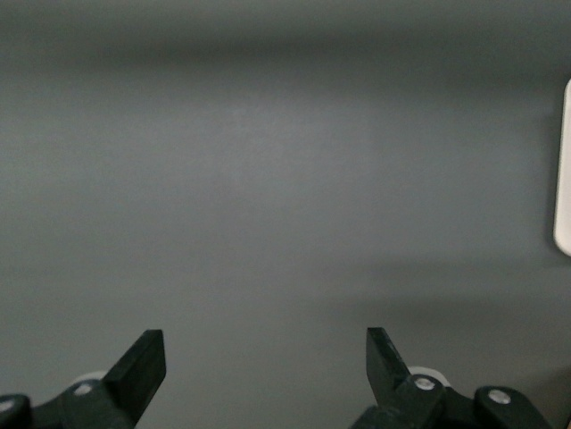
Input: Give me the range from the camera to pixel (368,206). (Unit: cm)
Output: 53.7 centimeters
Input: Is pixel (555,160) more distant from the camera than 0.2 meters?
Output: Yes
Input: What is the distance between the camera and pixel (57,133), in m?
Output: 0.597 meters
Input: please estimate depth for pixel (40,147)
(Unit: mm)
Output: 604 millimeters
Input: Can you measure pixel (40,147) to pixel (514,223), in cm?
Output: 78.8 centimeters
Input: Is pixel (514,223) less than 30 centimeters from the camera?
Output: No
